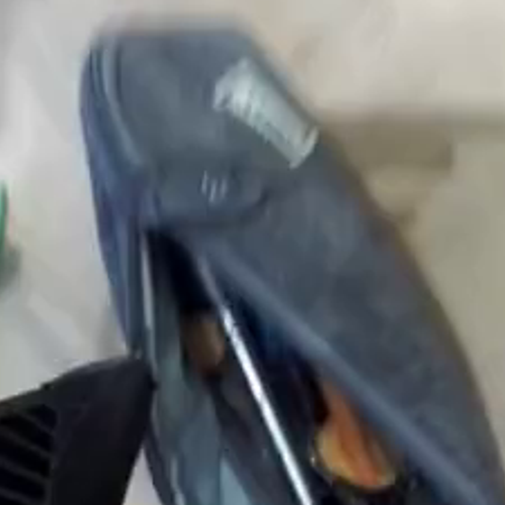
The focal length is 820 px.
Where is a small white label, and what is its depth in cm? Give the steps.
Pixel: (245, 95)
Endpoints: (223, 75), (307, 159)
Apparent size = √((307 - 223)² + (159 - 75)²) = 119 px
Real size ≈ 4.1 cm
Distance = focal length · real size / apparent size = 820 · 4.1 / 119 = 28.3 cm
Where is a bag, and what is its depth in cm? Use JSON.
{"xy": [281, 317], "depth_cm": 25.5}
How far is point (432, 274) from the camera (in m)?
0.347
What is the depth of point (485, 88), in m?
0.328
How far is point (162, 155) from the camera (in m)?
0.247
